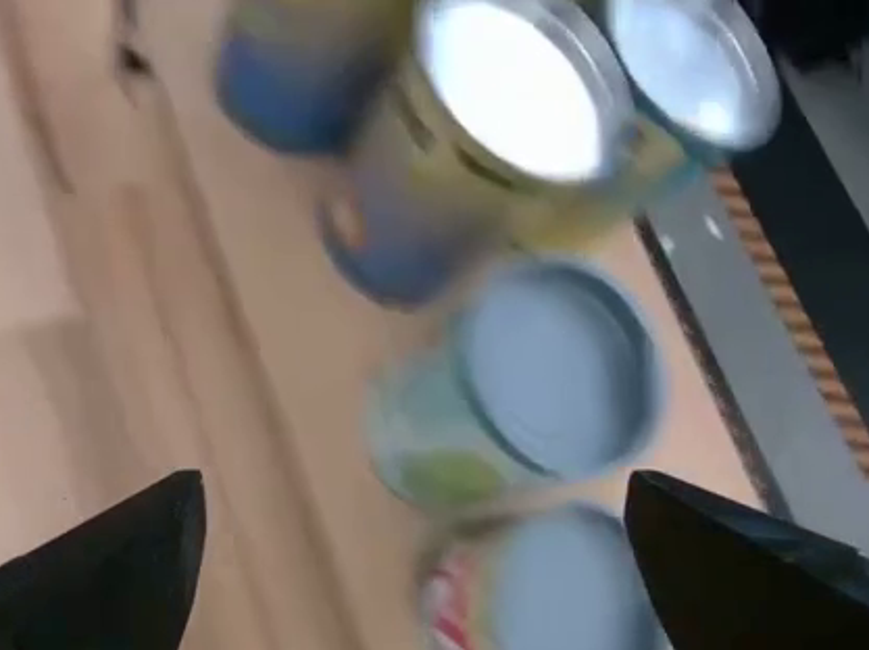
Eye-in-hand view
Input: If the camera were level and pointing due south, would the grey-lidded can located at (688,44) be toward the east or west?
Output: west
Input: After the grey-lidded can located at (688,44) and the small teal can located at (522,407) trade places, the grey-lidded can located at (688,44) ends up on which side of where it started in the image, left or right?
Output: left
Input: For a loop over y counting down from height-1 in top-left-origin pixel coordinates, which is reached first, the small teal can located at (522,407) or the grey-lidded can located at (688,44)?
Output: the small teal can
